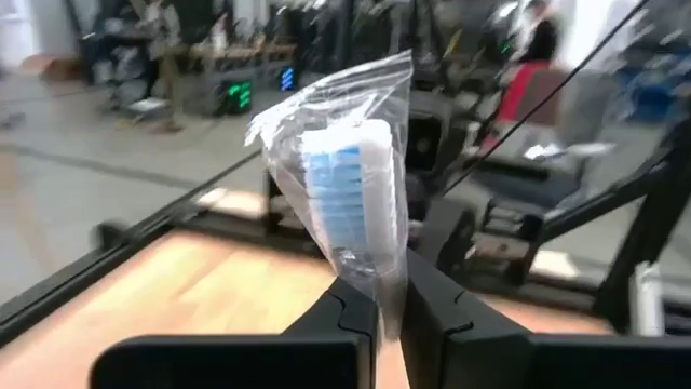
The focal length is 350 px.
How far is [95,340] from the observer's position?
0.39 meters

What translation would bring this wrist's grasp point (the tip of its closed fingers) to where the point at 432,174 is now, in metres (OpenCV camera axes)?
(0.049, -0.036, 0.138)

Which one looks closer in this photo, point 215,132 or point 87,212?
point 87,212

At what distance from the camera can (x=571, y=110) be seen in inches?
80.59

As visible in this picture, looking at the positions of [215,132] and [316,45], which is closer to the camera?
[215,132]

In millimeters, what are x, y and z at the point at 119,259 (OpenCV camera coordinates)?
(-339, 92, 513)

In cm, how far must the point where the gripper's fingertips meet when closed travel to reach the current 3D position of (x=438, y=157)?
15.0

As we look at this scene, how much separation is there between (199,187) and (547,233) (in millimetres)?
2626

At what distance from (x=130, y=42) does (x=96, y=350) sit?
439.1 centimetres

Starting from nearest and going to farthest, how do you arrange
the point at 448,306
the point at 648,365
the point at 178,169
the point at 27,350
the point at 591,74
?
the point at 648,365 → the point at 448,306 → the point at 27,350 → the point at 591,74 → the point at 178,169

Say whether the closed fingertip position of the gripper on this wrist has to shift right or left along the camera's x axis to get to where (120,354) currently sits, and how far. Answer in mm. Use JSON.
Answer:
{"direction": "left", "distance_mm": 34}

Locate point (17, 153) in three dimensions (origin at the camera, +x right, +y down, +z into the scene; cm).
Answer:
(-278.9, -37.1, 292.3)

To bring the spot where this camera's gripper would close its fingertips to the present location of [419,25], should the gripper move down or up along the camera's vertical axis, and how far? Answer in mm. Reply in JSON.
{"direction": "up", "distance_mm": 231}

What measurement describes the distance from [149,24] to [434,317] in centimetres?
479.2

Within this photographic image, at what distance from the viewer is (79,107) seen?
13.993 ft

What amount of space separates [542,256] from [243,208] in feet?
1.88

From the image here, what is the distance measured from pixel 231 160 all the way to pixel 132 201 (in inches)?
39.52

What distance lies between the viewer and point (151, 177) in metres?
2.76

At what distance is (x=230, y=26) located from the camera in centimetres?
457.3

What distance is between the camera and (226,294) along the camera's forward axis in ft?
1.59

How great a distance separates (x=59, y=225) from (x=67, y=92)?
373.9 cm

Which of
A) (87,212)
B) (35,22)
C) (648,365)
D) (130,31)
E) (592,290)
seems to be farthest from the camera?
(35,22)

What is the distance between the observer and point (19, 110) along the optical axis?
393.5 cm

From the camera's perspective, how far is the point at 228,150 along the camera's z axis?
11.362ft

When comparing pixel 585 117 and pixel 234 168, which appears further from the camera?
pixel 234 168

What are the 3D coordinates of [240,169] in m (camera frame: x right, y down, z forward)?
(-0.954, -0.255, 3.086)

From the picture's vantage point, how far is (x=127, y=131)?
12.148ft
